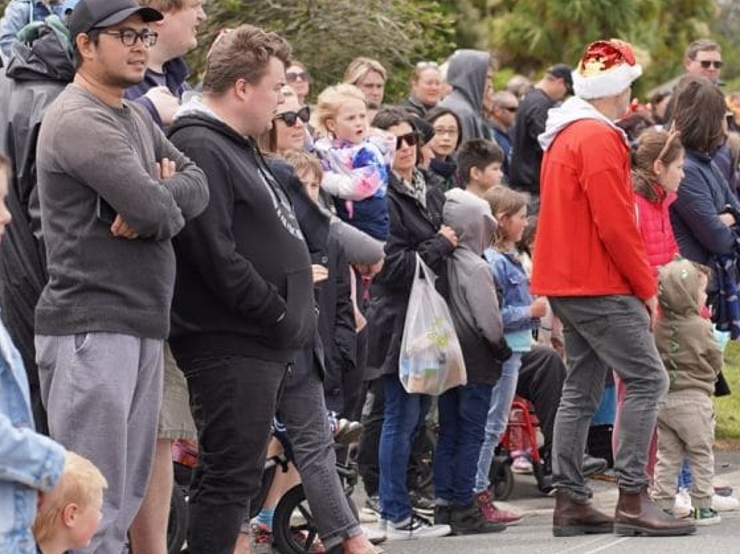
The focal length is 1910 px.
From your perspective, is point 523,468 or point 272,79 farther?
point 523,468

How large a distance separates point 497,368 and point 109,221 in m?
3.63

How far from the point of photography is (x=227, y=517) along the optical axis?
21.3 feet

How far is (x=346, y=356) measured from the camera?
866 centimetres

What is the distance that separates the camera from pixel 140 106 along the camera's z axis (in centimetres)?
663

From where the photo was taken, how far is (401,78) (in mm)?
17745

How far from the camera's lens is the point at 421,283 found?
9.10 m

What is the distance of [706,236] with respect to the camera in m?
9.90

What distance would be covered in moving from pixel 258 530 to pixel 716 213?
9.88 feet

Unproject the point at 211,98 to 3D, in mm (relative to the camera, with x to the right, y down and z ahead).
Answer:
(-555, -625, 6704)

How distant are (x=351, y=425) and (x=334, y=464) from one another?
3.75 feet

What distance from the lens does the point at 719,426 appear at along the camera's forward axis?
12602 millimetres

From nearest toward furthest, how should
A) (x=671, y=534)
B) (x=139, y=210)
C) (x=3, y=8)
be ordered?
(x=139, y=210)
(x=671, y=534)
(x=3, y=8)

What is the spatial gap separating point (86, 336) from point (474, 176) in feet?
14.5

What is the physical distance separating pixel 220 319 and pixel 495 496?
440 centimetres

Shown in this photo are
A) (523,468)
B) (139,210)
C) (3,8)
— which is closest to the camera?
(139,210)

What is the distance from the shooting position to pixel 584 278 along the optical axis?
867 centimetres

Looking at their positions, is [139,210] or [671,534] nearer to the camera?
[139,210]

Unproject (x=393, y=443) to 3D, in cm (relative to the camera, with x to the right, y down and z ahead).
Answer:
(11, 80, 914)

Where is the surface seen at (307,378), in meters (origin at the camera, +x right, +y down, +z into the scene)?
(-0.24, 0.40, 7.56)

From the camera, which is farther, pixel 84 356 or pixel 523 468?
pixel 523 468

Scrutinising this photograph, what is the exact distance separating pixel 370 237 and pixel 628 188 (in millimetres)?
1198

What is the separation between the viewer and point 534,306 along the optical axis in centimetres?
960
